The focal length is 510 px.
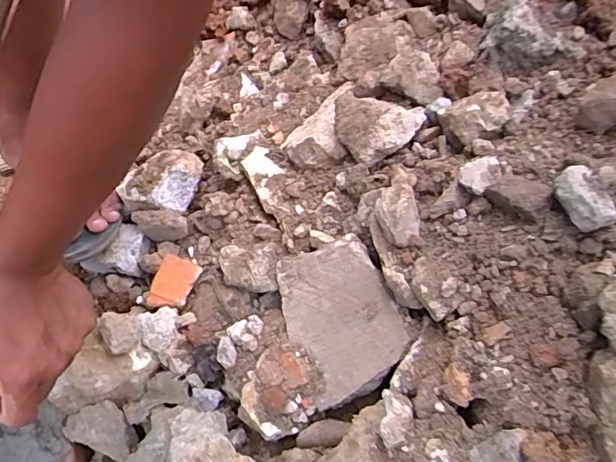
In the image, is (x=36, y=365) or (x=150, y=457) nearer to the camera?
(x=36, y=365)

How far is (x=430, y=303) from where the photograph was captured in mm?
402

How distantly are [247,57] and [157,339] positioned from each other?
38.2cm

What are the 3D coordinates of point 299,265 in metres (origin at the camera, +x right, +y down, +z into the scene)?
(-0.008, 0.033, 0.487)

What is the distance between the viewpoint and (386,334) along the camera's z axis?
43.5cm

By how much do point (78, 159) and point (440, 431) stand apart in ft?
1.013

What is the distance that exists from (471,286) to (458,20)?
327 millimetres

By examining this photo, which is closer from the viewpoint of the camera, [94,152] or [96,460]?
[94,152]

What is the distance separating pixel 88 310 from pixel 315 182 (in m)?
0.250

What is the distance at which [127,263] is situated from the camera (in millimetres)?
565

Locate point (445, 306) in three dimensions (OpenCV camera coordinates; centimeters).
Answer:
(10.6, 5.8, 39.7)

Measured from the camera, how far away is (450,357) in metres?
0.386

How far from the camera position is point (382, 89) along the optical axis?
1.777ft

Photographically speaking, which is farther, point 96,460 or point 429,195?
point 96,460

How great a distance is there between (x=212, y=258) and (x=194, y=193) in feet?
0.265

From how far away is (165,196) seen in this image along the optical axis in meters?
0.576

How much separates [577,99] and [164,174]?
41.9cm

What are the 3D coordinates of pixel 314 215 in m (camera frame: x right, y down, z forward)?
(0.006, -0.016, 0.513)

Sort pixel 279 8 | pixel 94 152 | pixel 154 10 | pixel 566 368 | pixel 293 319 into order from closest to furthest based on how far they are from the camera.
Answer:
pixel 154 10 < pixel 94 152 < pixel 566 368 < pixel 293 319 < pixel 279 8

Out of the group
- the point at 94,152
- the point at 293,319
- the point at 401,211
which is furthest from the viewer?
the point at 293,319

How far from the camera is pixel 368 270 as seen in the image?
0.454 m

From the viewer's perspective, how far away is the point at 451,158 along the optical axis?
45.9cm

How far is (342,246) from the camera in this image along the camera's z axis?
1.550 ft
